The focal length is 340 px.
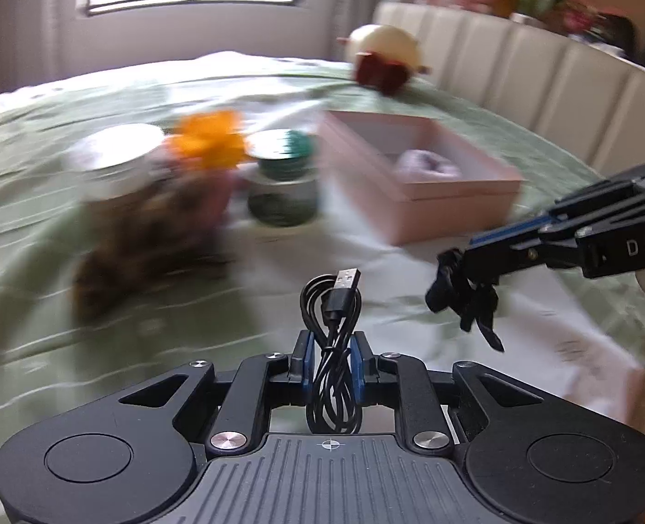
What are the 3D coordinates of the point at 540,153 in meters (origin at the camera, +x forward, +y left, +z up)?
(0.686, -0.531, 0.263)

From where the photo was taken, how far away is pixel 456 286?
172 millimetres

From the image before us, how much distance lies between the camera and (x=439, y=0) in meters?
1.11

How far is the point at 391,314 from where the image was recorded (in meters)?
0.25

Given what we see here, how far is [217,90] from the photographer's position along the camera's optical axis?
0.68 m

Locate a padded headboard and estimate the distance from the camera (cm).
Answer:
[535,77], 66.5 cm

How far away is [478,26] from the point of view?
78.0 centimetres

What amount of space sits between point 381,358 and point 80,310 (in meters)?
0.21

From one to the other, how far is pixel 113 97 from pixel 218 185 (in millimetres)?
616

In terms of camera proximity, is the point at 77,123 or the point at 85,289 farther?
the point at 77,123

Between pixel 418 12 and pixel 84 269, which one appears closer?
pixel 84 269

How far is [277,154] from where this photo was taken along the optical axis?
0.907 feet

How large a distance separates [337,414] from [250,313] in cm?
13.4

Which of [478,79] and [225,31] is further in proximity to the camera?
[225,31]

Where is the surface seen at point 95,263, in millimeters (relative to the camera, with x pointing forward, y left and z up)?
(202, 158, -1)

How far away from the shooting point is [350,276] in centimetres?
16.7

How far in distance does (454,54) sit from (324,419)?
1145 mm

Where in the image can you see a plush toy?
[385, 58]

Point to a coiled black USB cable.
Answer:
(332, 317)

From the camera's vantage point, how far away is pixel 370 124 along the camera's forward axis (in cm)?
44.1

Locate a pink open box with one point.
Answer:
(413,174)
